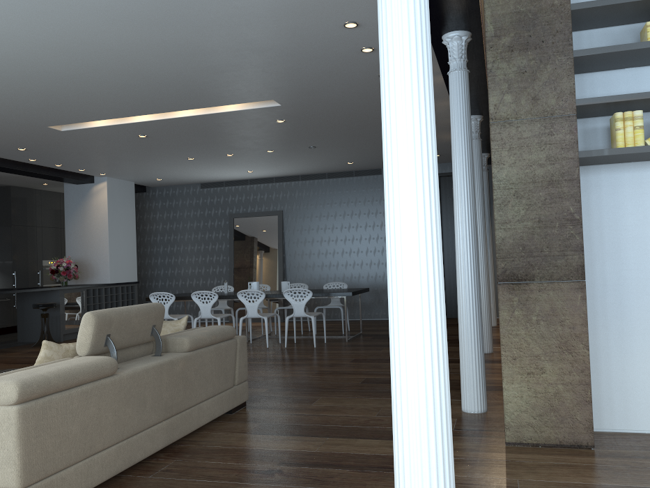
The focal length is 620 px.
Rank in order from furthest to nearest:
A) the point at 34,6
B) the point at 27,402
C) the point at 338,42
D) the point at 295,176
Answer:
1. the point at 295,176
2. the point at 338,42
3. the point at 34,6
4. the point at 27,402

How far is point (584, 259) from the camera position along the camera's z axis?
408cm

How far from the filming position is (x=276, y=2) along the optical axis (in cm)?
430

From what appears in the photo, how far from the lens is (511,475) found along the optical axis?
329 cm

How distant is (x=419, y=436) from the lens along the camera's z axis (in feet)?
5.98

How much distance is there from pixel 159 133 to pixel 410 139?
7018 mm

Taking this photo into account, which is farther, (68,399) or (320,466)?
(320,466)

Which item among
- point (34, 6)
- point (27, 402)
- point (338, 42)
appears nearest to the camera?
point (27, 402)

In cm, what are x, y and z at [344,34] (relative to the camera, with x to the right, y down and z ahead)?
(16, -168, 497)

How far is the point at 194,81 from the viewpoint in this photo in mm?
6042

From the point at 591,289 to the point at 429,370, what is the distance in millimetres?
2662

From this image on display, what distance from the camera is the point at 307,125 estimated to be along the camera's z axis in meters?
8.21

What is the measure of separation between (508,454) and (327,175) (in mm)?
9386

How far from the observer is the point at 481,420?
4.42 metres

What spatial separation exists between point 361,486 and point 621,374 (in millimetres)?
1948

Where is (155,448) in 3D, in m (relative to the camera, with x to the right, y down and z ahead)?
(-1.04, 1.25, 3.79)

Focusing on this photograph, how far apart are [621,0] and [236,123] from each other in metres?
5.14

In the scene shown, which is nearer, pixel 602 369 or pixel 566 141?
pixel 566 141

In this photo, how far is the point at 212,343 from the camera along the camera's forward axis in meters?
4.60

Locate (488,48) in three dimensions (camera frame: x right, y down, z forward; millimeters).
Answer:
(1025, -1229, 3882)

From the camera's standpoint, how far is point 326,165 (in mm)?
11641

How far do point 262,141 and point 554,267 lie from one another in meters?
6.11

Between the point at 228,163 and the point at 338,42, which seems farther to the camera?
the point at 228,163
